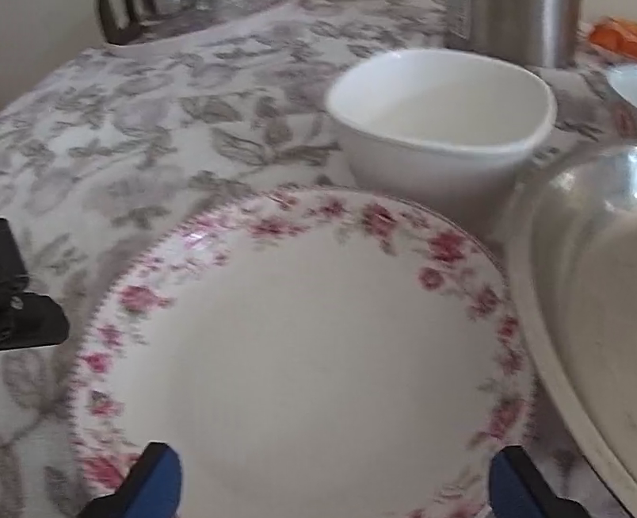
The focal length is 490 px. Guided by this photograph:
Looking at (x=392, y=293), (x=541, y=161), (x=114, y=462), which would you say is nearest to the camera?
(x=114, y=462)

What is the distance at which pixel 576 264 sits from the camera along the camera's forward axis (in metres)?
0.179

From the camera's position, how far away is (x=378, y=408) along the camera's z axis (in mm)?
175

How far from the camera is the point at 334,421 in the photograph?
0.568 ft

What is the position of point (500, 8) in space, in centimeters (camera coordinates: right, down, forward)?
(14.5, -20.9, 34.1)

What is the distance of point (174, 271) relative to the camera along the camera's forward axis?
8.68 inches

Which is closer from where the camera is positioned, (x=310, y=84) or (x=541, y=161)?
(x=541, y=161)

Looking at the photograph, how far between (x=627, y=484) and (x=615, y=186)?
0.496 feet

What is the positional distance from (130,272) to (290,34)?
1.195 feet

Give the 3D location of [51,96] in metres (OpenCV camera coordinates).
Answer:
(-0.305, -0.195, 0.479)

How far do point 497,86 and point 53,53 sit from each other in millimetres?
1052

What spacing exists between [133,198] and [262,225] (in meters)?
0.113

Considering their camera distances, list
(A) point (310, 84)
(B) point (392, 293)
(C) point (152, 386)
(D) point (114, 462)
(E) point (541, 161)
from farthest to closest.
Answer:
(A) point (310, 84) > (E) point (541, 161) > (B) point (392, 293) > (C) point (152, 386) > (D) point (114, 462)

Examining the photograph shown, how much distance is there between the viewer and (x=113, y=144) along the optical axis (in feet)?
1.165

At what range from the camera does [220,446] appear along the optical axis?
0.170 metres

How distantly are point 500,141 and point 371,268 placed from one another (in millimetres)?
111

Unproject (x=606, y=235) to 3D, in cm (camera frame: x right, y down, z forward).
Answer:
(12.5, -1.4, 18.7)

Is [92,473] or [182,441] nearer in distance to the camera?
[92,473]

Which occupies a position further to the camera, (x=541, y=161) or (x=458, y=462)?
(x=541, y=161)

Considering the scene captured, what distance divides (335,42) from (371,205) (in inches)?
11.39

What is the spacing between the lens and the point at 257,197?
232 millimetres

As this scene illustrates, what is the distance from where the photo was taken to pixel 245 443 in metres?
0.170

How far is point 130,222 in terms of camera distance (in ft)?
0.918
